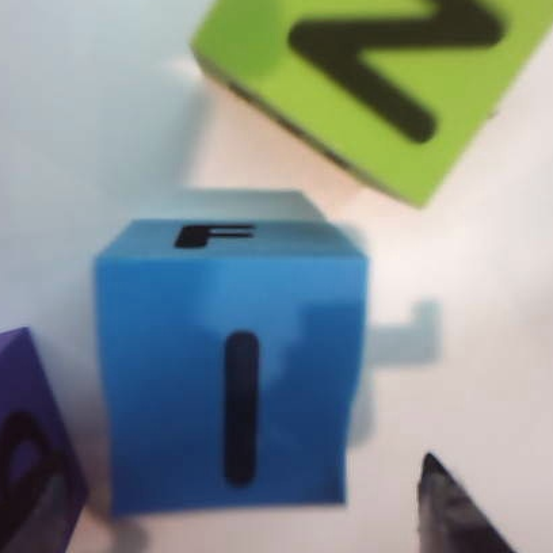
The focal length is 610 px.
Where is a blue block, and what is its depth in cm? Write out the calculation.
Location: (232, 321)
Edges: (102, 369), (360, 356)
Size in the image = √((360 − 102)² + (369 − 356)²) = 258 px
Real size ≈ 4.8 cm
Depth = focal length × real size / size in the image = 610 × 4.8 / 258 = 11.3 cm
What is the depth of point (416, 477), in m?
0.181
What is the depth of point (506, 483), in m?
0.185
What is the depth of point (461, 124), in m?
0.109
